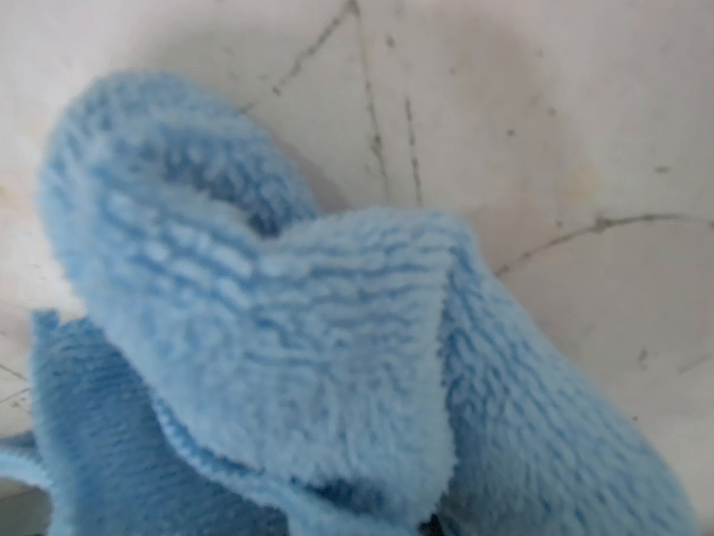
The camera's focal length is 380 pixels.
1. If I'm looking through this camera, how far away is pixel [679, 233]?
From where the picture was taken, pixel [679, 233] is about 0.067 metres away.
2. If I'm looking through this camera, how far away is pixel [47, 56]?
From where the picture was taken, pixel [47, 56] is about 0.069 metres away.
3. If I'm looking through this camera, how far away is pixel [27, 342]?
From where the picture was taken, pixel [27, 342] is about 0.100 metres away.
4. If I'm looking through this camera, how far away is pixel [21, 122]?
From where the picture was taken, pixel [21, 122] is about 0.075 metres away.
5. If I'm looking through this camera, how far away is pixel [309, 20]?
From where the picture was taken, pixel [309, 20] is about 0.061 metres away.
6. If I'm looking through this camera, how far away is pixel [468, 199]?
From where the picture was taken, pixel [468, 199] is about 0.069 metres away.
